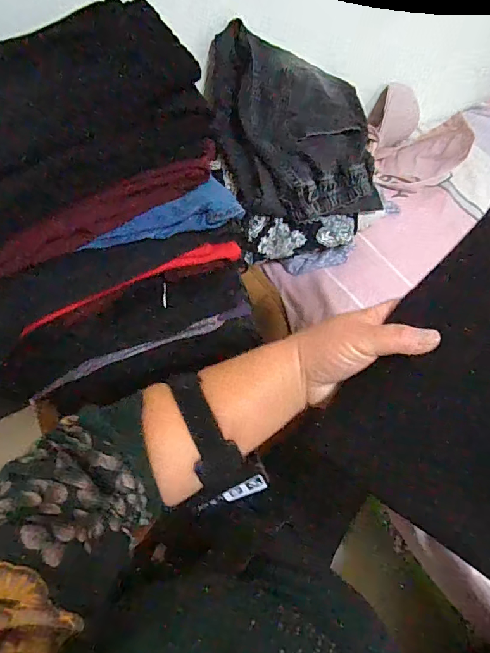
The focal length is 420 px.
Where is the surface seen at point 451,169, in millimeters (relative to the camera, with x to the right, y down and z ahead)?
(427, -326, 873)

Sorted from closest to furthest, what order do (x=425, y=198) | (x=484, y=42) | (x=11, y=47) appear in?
(x=11, y=47)
(x=425, y=198)
(x=484, y=42)

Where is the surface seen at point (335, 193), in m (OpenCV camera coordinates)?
(0.145, -0.214, 0.676)

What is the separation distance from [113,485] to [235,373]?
0.11 meters

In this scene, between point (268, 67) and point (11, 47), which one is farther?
point (268, 67)

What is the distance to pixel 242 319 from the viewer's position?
1.934ft

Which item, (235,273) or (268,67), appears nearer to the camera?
(235,273)

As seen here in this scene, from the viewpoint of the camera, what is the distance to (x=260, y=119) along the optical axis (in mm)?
670

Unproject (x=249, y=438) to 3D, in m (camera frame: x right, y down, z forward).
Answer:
(0.003, 0.082, 0.309)

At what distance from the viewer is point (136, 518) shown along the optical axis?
281 millimetres

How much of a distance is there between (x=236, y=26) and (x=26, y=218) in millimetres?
445

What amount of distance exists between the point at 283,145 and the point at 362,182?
0.14m

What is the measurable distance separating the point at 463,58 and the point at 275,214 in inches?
27.85

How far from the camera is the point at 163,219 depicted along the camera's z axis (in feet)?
1.49

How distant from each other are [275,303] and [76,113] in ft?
1.33

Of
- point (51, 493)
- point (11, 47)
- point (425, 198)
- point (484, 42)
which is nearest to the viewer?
point (51, 493)

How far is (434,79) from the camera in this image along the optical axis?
3.274ft

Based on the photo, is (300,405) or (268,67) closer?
(300,405)

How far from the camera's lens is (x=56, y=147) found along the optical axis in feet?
1.50

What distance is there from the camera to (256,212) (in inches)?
26.74

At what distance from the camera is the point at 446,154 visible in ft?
2.91

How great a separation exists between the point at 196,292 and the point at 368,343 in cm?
29.2

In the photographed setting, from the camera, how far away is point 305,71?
0.73 metres
